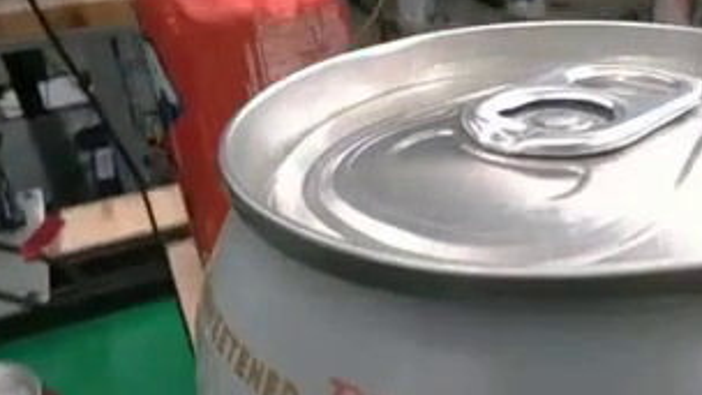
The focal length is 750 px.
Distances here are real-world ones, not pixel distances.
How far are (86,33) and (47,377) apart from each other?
1074mm

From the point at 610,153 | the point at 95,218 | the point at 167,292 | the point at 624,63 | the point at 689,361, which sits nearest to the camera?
the point at 689,361

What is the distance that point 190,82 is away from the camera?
0.780ft

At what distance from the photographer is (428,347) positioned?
0.053 metres

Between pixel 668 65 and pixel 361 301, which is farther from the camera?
pixel 668 65

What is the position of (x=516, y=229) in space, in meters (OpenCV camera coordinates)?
(0.014, 0.003, 0.062)

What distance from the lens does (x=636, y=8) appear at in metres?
3.769

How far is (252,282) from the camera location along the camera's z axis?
0.214ft

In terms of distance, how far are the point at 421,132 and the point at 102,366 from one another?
1.542 ft

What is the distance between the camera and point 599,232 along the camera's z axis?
0.060 meters

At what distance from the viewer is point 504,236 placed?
0.061m

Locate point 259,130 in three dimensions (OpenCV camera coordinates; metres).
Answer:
(-0.009, -0.007, 0.081)

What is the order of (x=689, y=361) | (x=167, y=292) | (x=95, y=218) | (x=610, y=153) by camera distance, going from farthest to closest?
(x=95, y=218) > (x=167, y=292) > (x=610, y=153) > (x=689, y=361)

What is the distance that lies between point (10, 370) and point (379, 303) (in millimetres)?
294

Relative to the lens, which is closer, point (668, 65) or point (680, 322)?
point (680, 322)

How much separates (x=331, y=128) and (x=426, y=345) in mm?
38

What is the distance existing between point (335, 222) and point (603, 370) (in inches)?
1.08

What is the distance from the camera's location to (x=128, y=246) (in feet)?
2.012

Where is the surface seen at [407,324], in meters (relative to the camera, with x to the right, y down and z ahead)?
(0.004, 0.009, 0.054)

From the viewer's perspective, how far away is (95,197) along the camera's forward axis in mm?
2082

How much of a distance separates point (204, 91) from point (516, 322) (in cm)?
19.8

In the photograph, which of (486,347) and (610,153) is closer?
(486,347)

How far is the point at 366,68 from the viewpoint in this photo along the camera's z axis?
9.3 centimetres
